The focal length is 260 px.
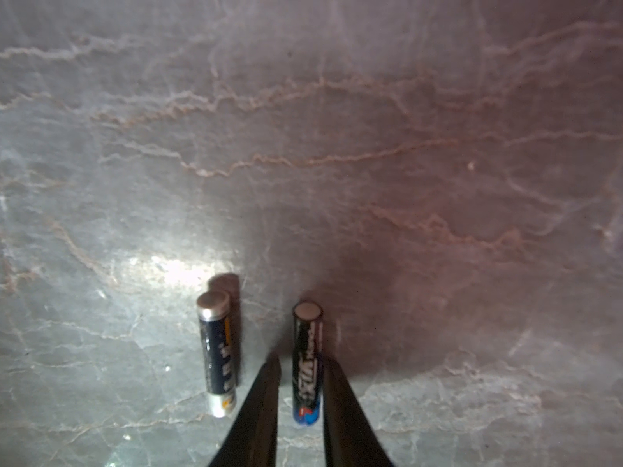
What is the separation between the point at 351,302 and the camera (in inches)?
3.43

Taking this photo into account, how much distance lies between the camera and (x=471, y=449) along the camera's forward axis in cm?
11.5

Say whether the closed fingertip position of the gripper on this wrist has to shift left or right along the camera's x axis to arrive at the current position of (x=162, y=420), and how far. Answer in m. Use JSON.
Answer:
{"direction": "left", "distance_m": 0.055}

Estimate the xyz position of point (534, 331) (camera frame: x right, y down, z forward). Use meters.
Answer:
(0.075, 0.031, 0.094)

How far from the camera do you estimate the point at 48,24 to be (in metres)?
0.057

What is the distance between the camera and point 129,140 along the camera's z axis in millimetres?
67

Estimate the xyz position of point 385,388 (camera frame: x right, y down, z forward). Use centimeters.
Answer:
(2.7, 5.4, 10.1)

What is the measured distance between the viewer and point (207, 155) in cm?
6.9

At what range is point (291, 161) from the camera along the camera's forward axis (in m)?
0.071

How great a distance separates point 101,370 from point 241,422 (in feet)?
0.218

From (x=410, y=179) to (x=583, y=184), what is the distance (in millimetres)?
48

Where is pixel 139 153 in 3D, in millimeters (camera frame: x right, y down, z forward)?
(-47, -20, 68)

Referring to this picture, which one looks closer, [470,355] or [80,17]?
[80,17]

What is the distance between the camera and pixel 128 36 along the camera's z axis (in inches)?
2.31

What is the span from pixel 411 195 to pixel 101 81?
0.086 m

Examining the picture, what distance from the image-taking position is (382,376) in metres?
0.099

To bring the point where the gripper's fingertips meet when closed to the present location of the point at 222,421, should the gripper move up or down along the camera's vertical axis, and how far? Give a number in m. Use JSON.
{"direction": "down", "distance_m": 0.022}

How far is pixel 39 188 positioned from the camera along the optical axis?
0.229ft

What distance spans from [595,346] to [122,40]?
0.550 ft

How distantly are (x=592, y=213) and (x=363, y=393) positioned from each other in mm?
89

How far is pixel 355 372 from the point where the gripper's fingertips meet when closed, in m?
0.021

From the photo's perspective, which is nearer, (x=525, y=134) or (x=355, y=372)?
(x=525, y=134)

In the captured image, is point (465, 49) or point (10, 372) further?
point (10, 372)

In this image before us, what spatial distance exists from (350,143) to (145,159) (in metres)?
0.056

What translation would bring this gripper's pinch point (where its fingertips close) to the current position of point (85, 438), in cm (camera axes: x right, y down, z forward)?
(-9.0, 3.2, 1.0)
